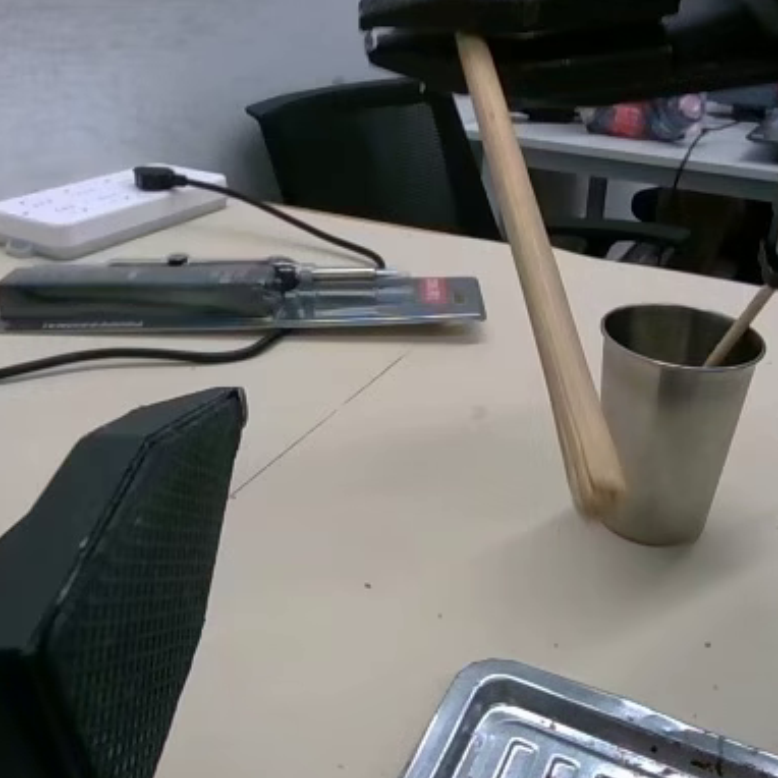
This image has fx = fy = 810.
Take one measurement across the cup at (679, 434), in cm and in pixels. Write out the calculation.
True span ≈ 9.9 cm
Edges: (676, 543), (684, 307)
Span in pixels = √((684 − 676)² + (543 − 307)²) = 236 px
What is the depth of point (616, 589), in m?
0.305
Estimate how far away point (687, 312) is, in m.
0.340
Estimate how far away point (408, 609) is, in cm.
28.8
